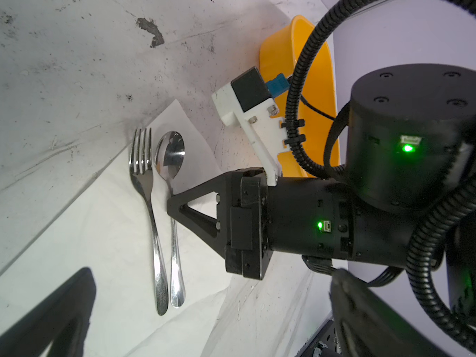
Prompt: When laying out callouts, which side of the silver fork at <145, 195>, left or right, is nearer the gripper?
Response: right

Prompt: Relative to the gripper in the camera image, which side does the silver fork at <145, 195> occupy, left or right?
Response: left

